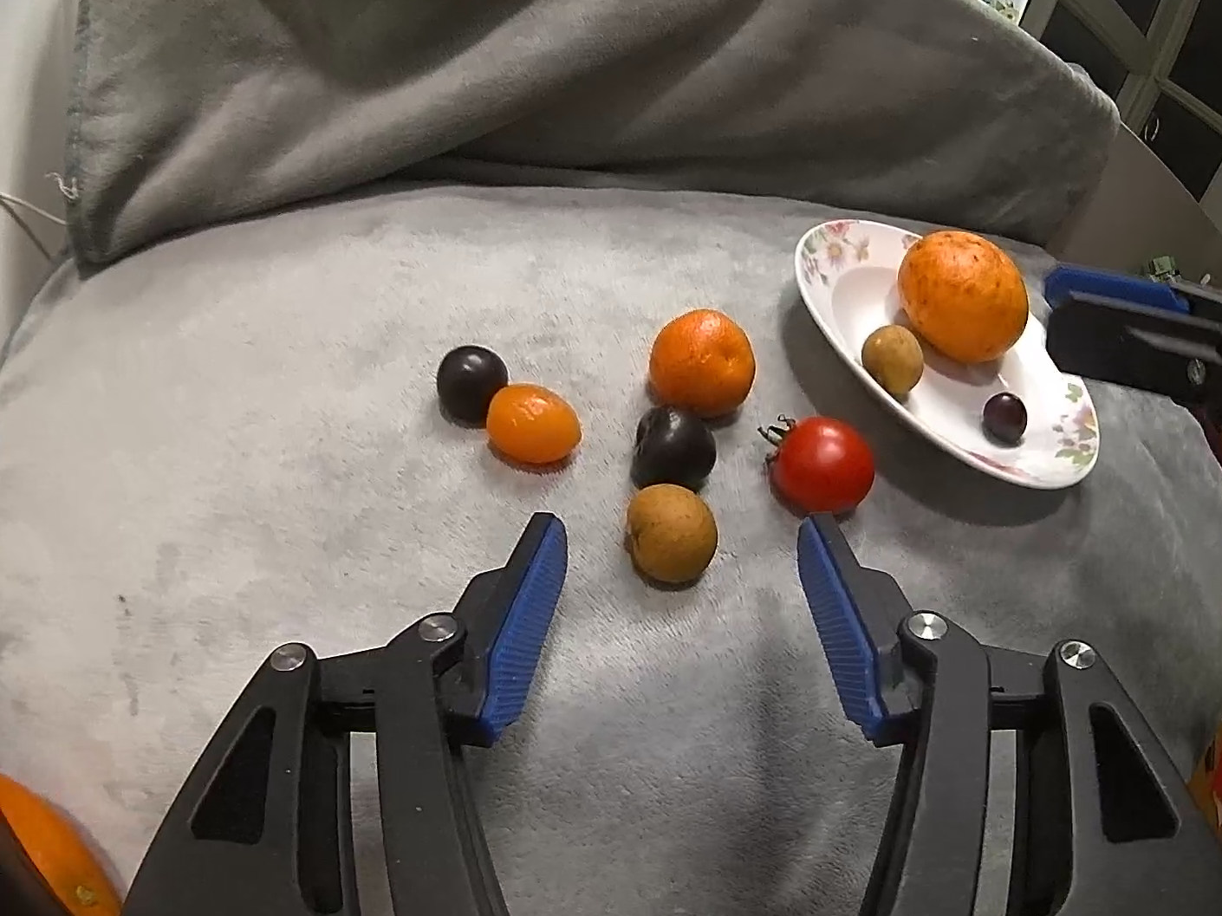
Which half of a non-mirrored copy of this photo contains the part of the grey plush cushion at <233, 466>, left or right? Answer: left
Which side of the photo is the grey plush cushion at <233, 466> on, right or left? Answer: left
